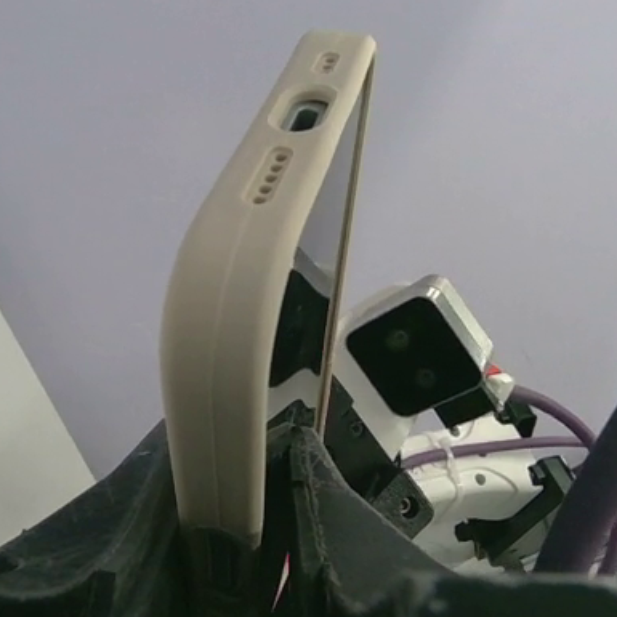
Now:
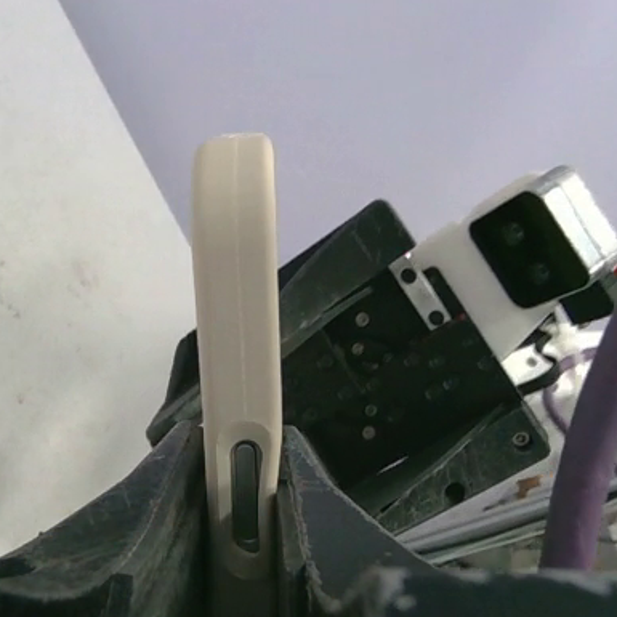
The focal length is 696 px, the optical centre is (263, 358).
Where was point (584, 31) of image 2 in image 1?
[402, 178]
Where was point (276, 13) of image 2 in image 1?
[123, 153]
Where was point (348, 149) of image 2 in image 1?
hidden
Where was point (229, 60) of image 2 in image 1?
[77, 194]
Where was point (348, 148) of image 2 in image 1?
hidden
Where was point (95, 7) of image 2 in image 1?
out of view
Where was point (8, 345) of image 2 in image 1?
out of view
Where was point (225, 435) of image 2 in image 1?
moved
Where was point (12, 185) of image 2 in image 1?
out of view
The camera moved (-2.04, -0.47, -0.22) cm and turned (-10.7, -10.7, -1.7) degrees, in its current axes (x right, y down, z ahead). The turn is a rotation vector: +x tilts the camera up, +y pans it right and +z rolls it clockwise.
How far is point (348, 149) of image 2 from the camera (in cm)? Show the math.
Match in image 1: hidden, so can't triangulate
Depth by eye: about 79.2 cm
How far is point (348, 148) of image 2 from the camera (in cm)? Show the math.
Match in image 1: hidden, so can't triangulate
Depth by eye: about 79.1 cm
